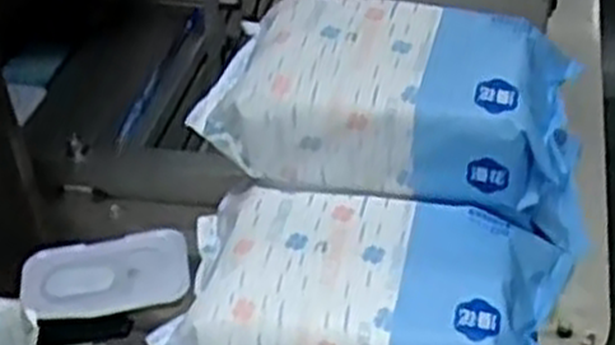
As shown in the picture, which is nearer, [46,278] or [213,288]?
[213,288]

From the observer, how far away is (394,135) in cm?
45.9

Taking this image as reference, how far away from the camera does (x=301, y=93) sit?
46.8 cm

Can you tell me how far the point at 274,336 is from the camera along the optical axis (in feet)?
1.436

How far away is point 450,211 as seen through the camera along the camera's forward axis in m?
0.476

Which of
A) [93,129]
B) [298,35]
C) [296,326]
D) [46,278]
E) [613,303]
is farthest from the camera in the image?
[613,303]

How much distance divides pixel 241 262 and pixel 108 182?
0.237 metres

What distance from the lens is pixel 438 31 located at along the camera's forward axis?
1.591 ft

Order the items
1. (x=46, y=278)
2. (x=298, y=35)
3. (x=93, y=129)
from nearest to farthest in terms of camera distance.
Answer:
1. (x=298, y=35)
2. (x=46, y=278)
3. (x=93, y=129)

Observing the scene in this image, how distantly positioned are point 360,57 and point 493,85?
0.228 feet

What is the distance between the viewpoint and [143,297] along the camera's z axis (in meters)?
0.591

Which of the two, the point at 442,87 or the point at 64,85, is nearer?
the point at 442,87

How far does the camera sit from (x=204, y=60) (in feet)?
2.760

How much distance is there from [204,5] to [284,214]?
38.4 cm

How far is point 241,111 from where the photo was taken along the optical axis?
1.565 feet

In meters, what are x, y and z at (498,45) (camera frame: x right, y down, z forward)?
(0.095, -0.063, 0.472)

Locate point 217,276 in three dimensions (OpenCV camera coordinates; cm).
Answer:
(-4.1, 4.8, 45.9)

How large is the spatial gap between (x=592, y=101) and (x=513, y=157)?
1438mm

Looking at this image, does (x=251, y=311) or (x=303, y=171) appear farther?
(x=303, y=171)

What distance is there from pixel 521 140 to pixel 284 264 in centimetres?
12.5

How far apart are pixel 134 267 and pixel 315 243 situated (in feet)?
0.598

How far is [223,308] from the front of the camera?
1.467 feet

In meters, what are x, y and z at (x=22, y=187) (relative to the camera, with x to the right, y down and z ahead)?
(-0.178, 0.009, 0.632)
